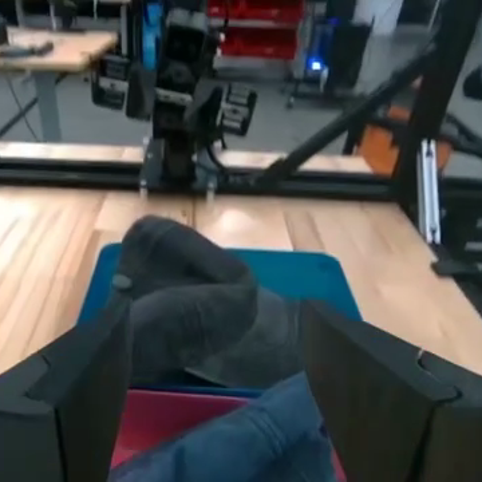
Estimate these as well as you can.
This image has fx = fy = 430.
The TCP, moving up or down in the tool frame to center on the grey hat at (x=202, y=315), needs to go 11.1 centimetres down.
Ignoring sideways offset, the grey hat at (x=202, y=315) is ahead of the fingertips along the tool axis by 20.3 centimetres.
